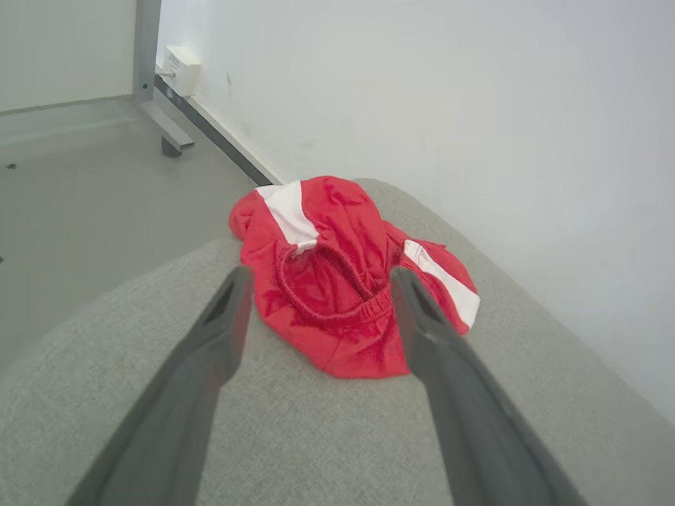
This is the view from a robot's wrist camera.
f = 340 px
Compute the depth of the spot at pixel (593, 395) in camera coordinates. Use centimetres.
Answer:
I'd estimate 36.2cm.
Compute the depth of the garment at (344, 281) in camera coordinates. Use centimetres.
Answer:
I'd estimate 28.2cm.
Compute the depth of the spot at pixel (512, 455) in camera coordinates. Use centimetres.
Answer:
I'd estimate 5.7cm.
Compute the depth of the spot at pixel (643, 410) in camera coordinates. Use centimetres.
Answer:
I'd estimate 39.4cm.
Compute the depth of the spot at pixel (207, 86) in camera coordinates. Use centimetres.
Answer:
I'd estimate 81.2cm.
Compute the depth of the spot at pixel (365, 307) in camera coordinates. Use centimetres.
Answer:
I'd estimate 26.0cm.
